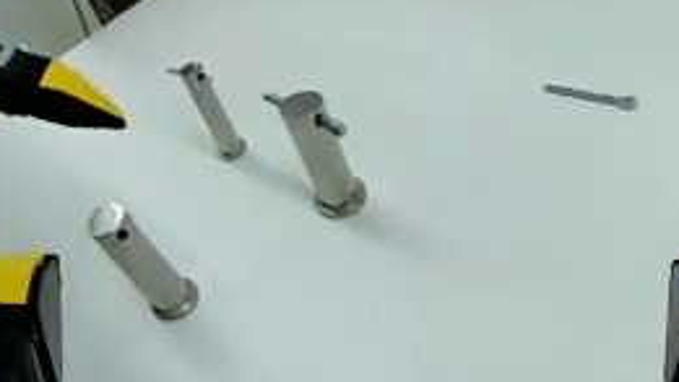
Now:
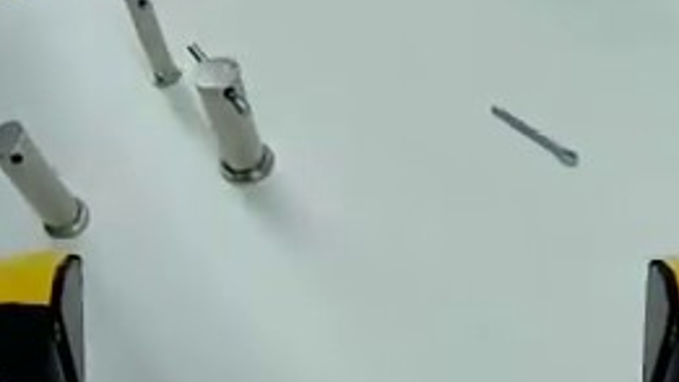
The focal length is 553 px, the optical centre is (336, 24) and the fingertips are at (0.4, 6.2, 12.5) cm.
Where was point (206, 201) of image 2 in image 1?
[310, 240]
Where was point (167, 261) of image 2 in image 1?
[291, 304]
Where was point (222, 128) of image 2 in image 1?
[313, 164]
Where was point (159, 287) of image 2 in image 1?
[290, 330]
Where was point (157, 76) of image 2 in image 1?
[224, 152]
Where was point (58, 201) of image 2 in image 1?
[166, 282]
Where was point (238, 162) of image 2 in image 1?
[334, 196]
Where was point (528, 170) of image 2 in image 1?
[593, 129]
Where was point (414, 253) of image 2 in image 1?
[522, 223]
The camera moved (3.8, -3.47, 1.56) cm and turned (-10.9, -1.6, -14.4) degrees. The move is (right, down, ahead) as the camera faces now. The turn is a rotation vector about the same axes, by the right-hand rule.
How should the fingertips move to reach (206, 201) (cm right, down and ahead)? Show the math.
In image 1: (310, 240)
Lens distortion: small
Corrected for the turn = (310, 240) rotated by (10.9, 1.6, 14.4) degrees = (289, 116)
Parallax in y = 116 - 201 = -85 px
Pixels from centre = 116 - 24 = 92 px
Depth = (focal length * move down - pixels from centre * move ahead) / parallax = (553 * (-3.47) - 92 * 1.56) / (-85) = (-1918.91 - 143.52) / (-85) = -2062.43 / (-85) = 24.3 cm
Right of the camera ~ -6.0 cm
Down from the camera ~ 8.2 cm
Offset = (right, down, depth) - fingertips = (-6.0, 8.2, 24.3) - (0.4, 6.2, 12.5) = (-6.4, 2.0, 11.8) cm
Between the fingers? no
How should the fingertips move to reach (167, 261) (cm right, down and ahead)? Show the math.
In image 1: (291, 304)
Lens distortion: significant, but it mostly cancels in the depth
Corrected for the turn = (291, 304) rotated by (10.9, 1.6, 14.4) degrees = (258, 166)
Parallax in y = 166 - 261 = -95 px
Pixels from centre = 166 - 24 = 142 px
Depth = (focal length * move down - pixels from centre * move ahead) / parallax = (553 * (-3.47) - 142 * 1.56) / (-95) = (-1918.91 - 221.52) / (-95) = -2140.43 / (-95) = 22.5 cm
Right of the camera ~ -7.6 cm
Down from the camera ~ 10.7 cm
Offset = (right, down, depth) - fingertips = (-7.6, 10.7, 22.5) - (0.4, 6.2, 12.5) = (-8.0, 4.5, 10.0) cm
Between the fingers? no
